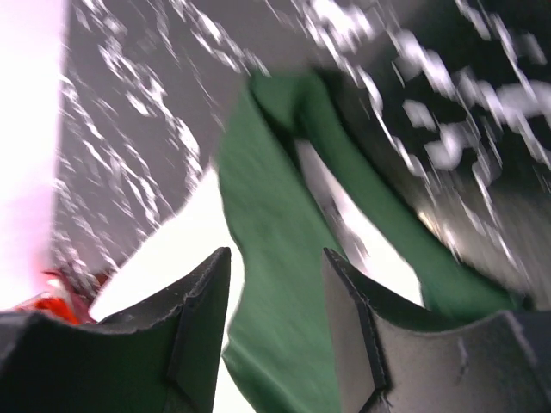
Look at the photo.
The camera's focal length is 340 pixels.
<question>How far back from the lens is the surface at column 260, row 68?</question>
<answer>0.211 meters</answer>
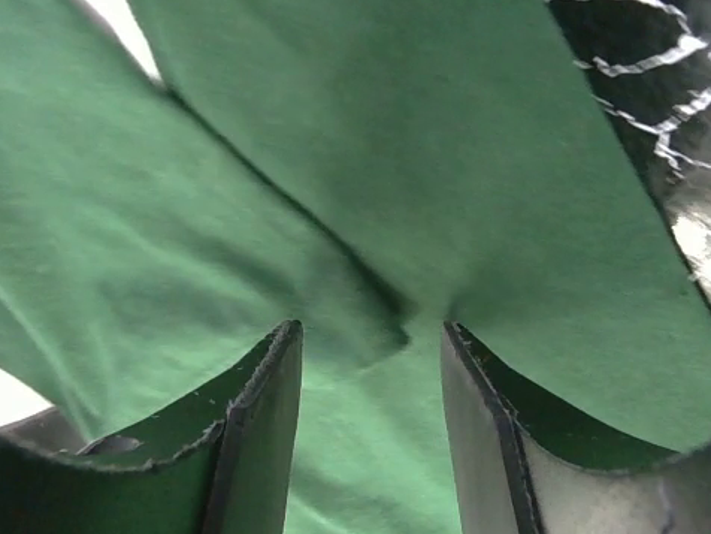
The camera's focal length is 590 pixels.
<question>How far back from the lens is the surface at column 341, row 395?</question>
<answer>0.190 meters</answer>
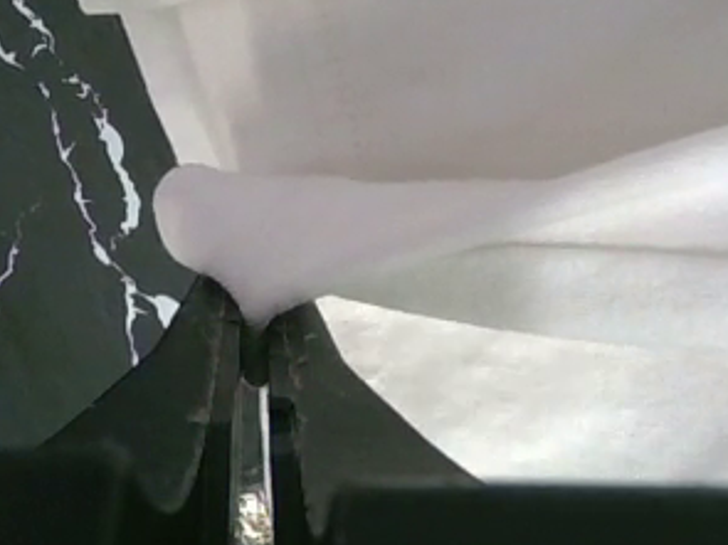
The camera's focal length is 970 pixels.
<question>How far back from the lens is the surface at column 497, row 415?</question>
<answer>0.177 meters</answer>
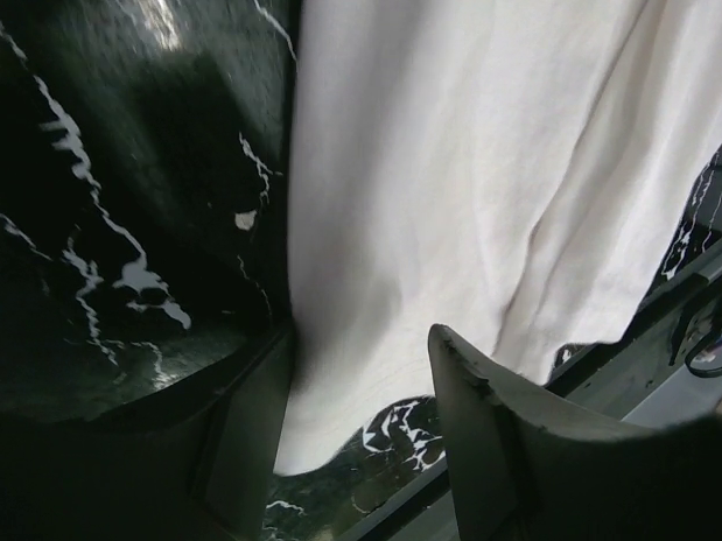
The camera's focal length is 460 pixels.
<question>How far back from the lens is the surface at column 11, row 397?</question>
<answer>0.113 meters</answer>
